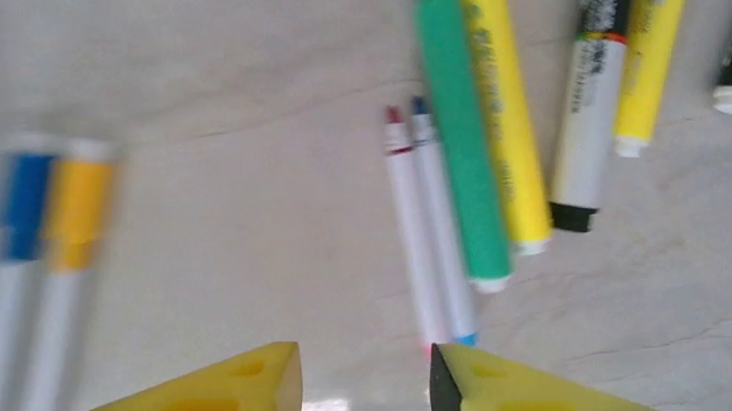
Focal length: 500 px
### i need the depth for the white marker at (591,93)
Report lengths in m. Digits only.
0.164

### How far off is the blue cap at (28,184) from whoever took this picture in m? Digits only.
0.148

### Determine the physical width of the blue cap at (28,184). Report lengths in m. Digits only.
0.011

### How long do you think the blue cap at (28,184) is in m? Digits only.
0.034

